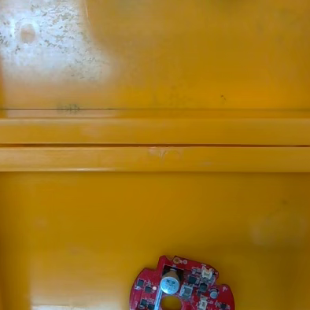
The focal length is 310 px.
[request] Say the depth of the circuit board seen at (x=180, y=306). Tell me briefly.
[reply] Maybe 26.1 centimeters.
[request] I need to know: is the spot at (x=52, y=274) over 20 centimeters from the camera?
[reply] yep
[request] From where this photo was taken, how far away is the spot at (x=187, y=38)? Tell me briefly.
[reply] 23.6 centimeters.
